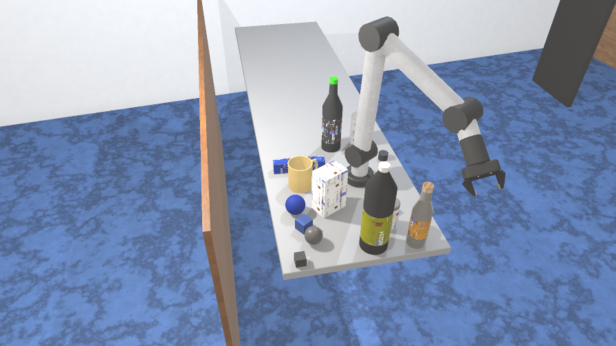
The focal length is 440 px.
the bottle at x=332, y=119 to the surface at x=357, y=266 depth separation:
0.32 m
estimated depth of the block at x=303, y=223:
1.38 m
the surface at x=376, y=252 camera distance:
1.33 m
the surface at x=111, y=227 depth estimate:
2.59 m
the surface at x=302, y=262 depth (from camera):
1.29 m
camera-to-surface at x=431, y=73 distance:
1.23 m
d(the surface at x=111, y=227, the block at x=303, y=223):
1.66 m
